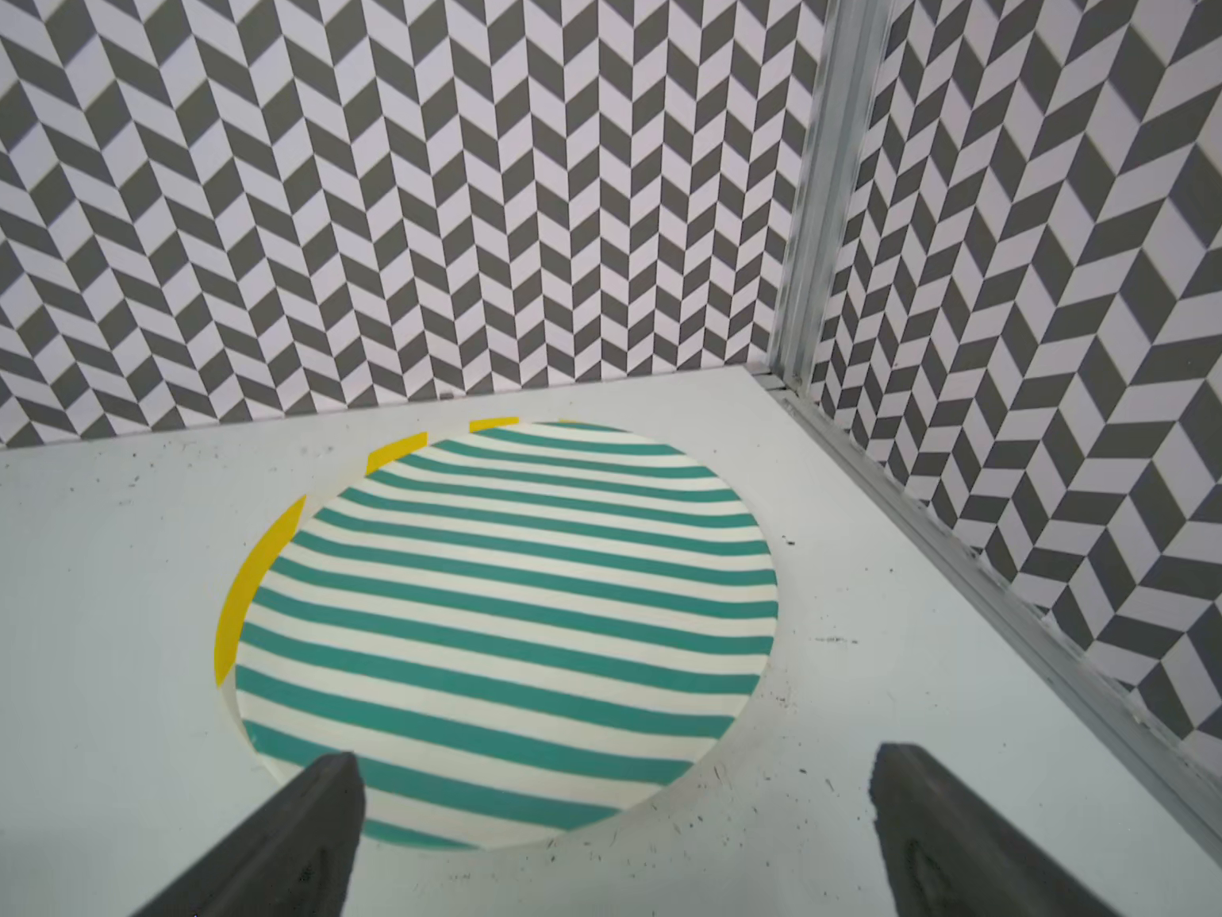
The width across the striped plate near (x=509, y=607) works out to 26.4 centimeters.
